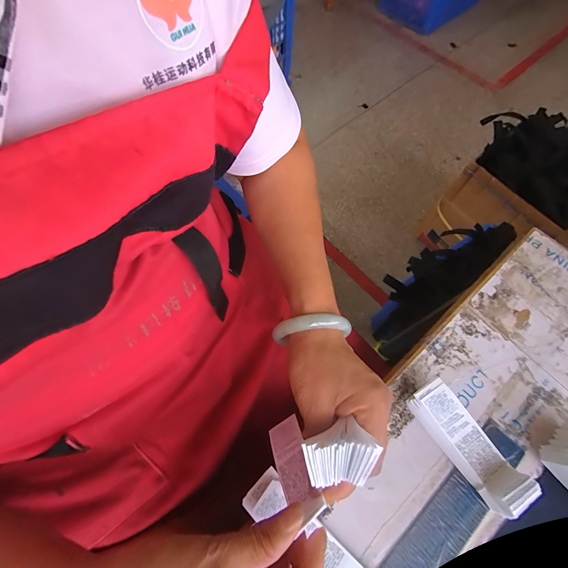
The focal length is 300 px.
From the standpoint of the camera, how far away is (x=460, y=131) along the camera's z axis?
56.88 inches

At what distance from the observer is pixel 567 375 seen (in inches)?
12.28

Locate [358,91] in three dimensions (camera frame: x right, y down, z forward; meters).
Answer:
(0.406, -1.049, 1.624)

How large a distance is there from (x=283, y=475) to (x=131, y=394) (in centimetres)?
14.2

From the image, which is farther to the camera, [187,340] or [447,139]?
[447,139]

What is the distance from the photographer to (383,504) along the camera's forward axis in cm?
26.6

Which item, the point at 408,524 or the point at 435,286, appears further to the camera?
the point at 435,286

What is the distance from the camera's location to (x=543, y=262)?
36.4 cm

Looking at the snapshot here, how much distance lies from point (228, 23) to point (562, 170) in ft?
3.584

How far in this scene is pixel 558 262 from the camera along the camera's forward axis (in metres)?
0.364

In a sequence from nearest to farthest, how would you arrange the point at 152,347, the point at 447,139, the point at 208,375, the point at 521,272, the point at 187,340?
the point at 152,347 → the point at 187,340 → the point at 208,375 → the point at 521,272 → the point at 447,139

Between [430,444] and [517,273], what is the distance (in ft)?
0.753

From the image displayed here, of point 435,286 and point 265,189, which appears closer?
point 265,189

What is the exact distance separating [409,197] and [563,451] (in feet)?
4.064

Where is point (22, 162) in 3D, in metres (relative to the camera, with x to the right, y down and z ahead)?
(-0.114, -0.053, 0.130)

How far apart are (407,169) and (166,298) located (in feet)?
4.686

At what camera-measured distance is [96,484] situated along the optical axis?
0.280m

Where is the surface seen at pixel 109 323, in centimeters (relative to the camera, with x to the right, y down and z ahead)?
(-12.4, 2.8, 21.2)

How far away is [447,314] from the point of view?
34.2 cm

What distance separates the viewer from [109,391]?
0.238 metres

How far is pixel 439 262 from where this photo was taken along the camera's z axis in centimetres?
83.9

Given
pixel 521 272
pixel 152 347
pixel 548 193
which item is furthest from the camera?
pixel 548 193

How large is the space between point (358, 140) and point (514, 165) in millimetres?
755
